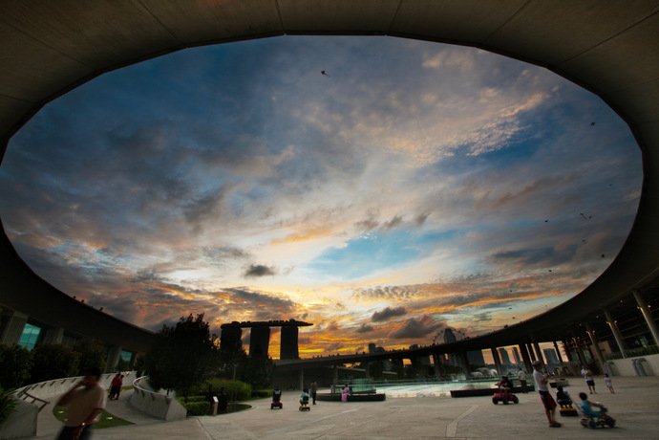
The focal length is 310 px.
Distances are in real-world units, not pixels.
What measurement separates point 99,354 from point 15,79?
44587 mm

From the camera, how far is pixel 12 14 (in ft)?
15.8

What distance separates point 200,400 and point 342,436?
22.2 meters

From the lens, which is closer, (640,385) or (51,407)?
(51,407)

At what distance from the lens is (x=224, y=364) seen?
5075 centimetres

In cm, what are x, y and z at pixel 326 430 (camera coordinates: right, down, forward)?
(-11, 683, 990)

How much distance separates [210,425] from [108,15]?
14.4 metres

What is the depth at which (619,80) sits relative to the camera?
285 inches

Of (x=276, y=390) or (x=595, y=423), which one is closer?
(x=595, y=423)

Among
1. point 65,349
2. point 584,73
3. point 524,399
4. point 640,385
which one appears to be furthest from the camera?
point 65,349

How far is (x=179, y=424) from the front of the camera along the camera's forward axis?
13.1m

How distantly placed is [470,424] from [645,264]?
36263 millimetres

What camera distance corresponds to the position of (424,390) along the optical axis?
41.1m

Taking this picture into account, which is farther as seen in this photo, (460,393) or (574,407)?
(460,393)

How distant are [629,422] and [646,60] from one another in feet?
28.2

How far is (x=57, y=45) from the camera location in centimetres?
548

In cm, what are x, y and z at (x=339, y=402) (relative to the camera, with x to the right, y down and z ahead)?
(84, 1532, 2569)

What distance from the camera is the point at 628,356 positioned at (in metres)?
42.1

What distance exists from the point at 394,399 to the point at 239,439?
2008 cm

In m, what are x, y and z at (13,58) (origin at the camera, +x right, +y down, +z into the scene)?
(-5.69, -2.90, 5.50)

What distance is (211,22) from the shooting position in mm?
5609

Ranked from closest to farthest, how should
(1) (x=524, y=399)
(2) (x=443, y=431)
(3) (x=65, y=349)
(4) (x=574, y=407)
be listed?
(2) (x=443, y=431)
(4) (x=574, y=407)
(1) (x=524, y=399)
(3) (x=65, y=349)

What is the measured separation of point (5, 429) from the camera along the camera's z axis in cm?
832
